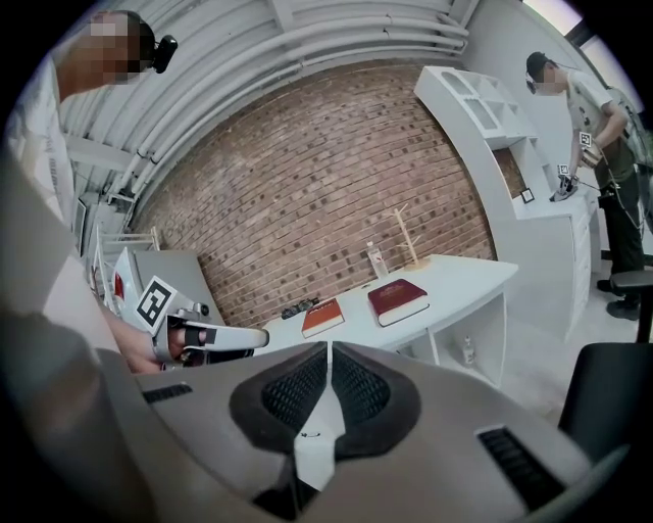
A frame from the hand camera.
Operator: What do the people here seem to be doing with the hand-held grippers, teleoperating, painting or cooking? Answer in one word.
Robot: Teleoperating
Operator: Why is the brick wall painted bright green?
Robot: It isn't green; it's brownish-red.
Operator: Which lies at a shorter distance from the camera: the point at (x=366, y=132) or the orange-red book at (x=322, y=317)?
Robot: the orange-red book at (x=322, y=317)
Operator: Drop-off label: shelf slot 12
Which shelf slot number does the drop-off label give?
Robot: The drop-off label gives shelf slot 12.
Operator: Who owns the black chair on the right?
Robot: I can't tell from the photo who owns the chair.
